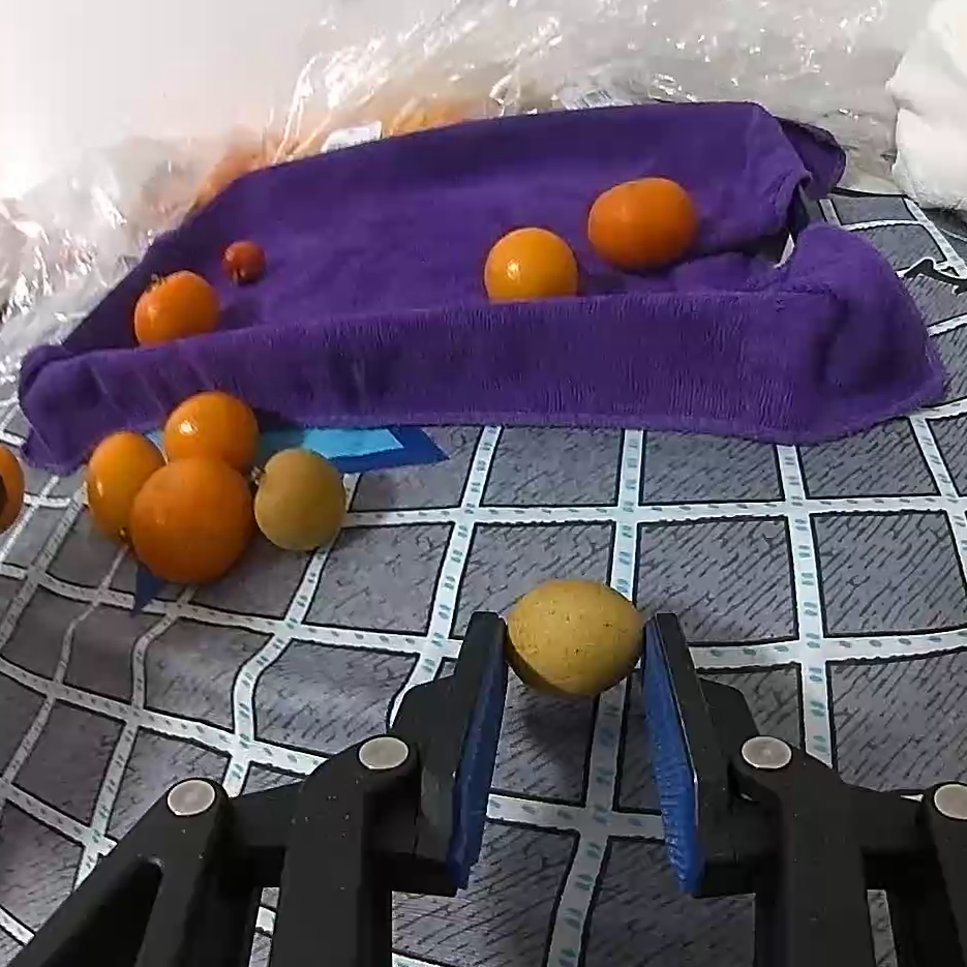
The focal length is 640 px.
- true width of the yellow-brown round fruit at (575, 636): 0.9 inches
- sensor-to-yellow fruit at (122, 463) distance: 6.8 inches
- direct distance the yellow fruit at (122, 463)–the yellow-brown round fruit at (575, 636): 6.6 inches
